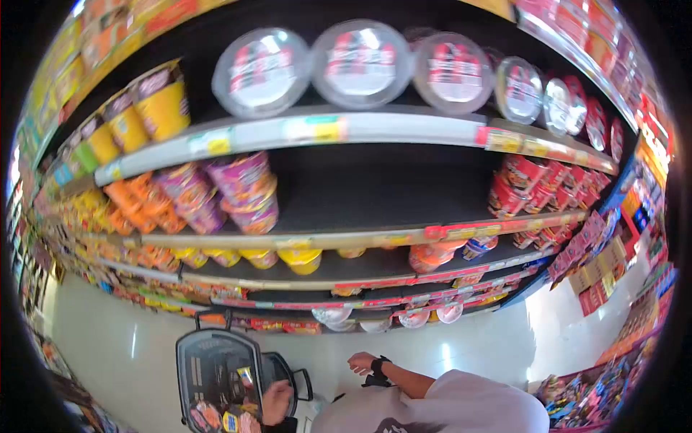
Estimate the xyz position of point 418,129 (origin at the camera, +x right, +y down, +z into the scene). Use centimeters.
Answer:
(10.9, -12.4, 30.0)

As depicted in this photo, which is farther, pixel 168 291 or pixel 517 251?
pixel 168 291

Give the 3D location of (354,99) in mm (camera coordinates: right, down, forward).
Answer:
(13, -160, 285)

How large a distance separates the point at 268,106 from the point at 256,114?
0.02 metres

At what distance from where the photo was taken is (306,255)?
66.9cm

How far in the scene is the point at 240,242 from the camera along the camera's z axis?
1.619 ft

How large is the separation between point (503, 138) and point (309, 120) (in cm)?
33.5

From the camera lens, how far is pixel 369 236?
1.615 ft

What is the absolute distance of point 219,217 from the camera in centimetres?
48.9

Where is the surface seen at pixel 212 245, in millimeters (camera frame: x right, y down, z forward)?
(-338, 84, 487)

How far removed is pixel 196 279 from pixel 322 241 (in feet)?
2.37

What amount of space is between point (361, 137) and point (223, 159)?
0.777 feet

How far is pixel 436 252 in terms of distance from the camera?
0.60 m

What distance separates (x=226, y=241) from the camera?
0.49 metres

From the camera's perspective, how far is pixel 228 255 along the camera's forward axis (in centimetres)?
66.5

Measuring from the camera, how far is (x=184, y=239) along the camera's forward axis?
0.48 m

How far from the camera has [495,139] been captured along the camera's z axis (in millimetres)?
302

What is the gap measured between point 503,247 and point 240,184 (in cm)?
99.2

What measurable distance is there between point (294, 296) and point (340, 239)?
0.55 meters
